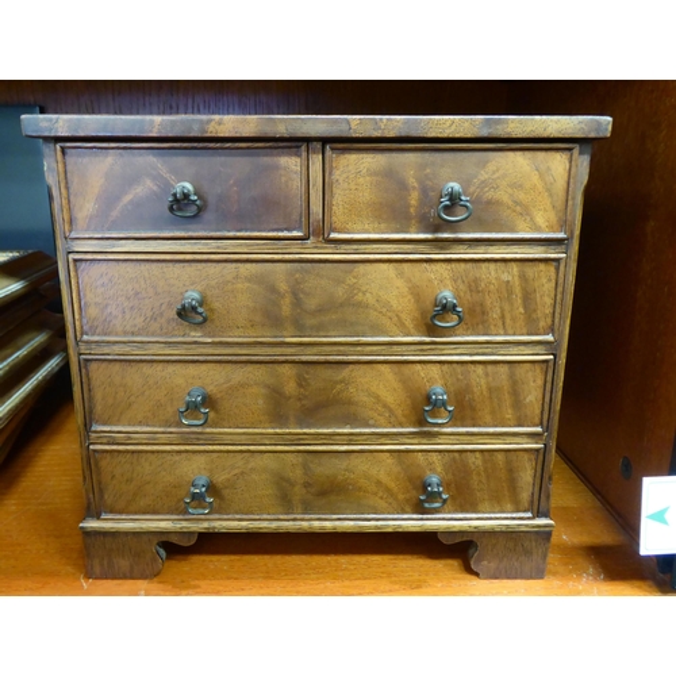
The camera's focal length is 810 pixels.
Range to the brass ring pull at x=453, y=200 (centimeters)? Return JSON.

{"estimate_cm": 49.0}

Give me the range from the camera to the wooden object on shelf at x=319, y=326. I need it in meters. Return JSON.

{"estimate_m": 0.517}

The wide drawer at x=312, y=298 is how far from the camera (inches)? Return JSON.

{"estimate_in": 20.2}

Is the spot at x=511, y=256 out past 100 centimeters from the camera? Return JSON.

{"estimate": false}

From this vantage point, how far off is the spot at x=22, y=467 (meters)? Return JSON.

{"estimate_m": 0.687}

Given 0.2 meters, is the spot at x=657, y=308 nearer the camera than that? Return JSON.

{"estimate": false}

